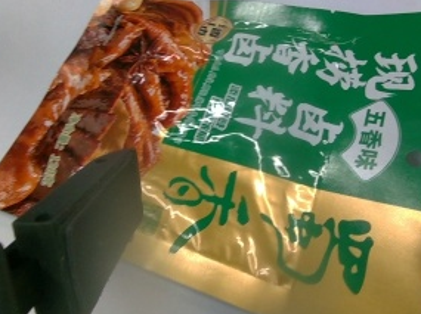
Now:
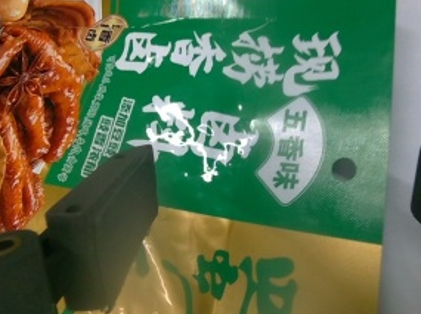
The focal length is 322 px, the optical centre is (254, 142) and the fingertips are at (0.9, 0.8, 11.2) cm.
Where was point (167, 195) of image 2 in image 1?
[267, 164]
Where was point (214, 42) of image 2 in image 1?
[310, 49]
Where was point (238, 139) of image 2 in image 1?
[326, 127]
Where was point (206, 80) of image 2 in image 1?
[301, 78]
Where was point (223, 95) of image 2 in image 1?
[315, 92]
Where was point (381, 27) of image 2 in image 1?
out of view
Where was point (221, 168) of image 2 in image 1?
[311, 148]
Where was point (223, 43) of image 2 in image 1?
[317, 51]
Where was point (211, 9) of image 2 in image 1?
[306, 23]
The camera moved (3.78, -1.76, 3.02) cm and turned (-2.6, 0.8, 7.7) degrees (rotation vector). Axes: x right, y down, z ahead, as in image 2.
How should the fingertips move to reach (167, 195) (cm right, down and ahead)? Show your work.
Match in image 1: (267, 164)
Lens distortion: small
With the camera's turn undone = (267, 164) rotated by (2.6, -0.8, -7.7) degrees = (264, 148)
Shift in x = 264 − 167 = 97 px
Pixels from centre = 264 − 254 = 10 px
Depth = (focal length × move right − pixels from centre × move ahead) ÷ shift = (322 × 3.78 − 10 × 3.02) ÷ 97 = (1217.16 − 30.2) ÷ 97 = 1186.96 ÷ 97 = 12.2 cm
Right of the camera = (x − centre x) × depth ÷ focal length = (167 − 254) × 12.2 ÷ 322 = -3.3 cm
Down from the camera = (y − centre y) × depth ÷ focal length = (195 − 142) × 12.2 ÷ 322 = 2.0 cm
Offset = (right, down, depth) − fingertips = (-3.3, 2.0, 12.2) − (0.9, 0.8, 11.2) = (-4.2, 1.2, 1.0) cm
Would closing now pinch that exact spot? maybe
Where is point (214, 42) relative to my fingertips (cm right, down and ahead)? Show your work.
Match in image 1: (310, 49)
Lens distortion: small
With the camera's turn undone = (310, 49) rotated by (2.6, -0.8, -7.7) degrees = (292, 27)
Shift in x = 292 − 214 = 78 px
Pixels from centre = 292 − 254 = 38 px
Depth = (focal length × move right − pixels from centre × move ahead) ÷ shift = (322 × 3.78 − 38 × 3.02) ÷ 78 = (1217.16 − 114.76) ÷ 78 = 1102.4 ÷ 78 = 14.1 cm
Right of the camera = (x − centre x) × depth ÷ focal length = (214 − 254) × 14.1 ÷ 322 = -1.8 cm
Down from the camera = (y − centre y) × depth ÷ focal length = (42 − 142) × 14.1 ÷ 322 = -4.4 cm
Offset = (right, down, depth) − fingertips = (-1.8, -4.4, 14.1) − (0.9, 0.8, 11.2) = (-2.7, -5.2, 2.9) cm
Would closing now pinch that exact spot? no
